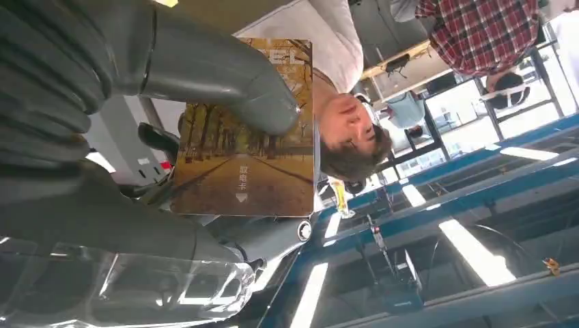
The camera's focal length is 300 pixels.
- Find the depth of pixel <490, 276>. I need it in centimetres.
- about 183.7 cm
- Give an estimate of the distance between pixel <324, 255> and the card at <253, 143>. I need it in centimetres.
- about 365.4 cm
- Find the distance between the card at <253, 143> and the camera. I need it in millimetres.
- about 120 mm
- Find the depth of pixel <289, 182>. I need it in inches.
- about 4.6 in
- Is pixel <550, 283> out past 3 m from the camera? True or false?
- false
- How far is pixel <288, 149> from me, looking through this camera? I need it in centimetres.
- about 11.9 cm
